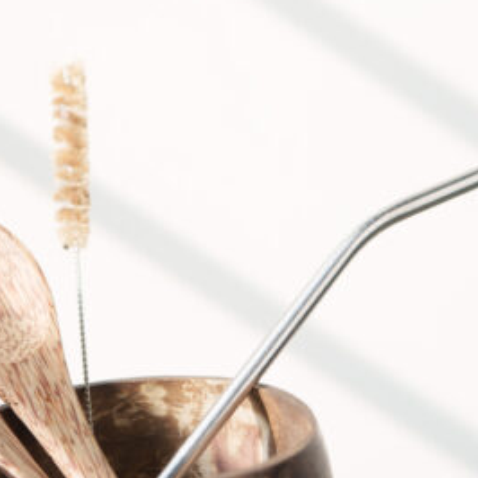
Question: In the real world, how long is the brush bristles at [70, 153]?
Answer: 6.0 centimeters.

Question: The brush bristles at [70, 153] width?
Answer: 1.1 centimeters.

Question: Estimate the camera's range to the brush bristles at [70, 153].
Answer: 81.0 centimeters.

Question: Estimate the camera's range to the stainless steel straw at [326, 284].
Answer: 79.0 centimeters.

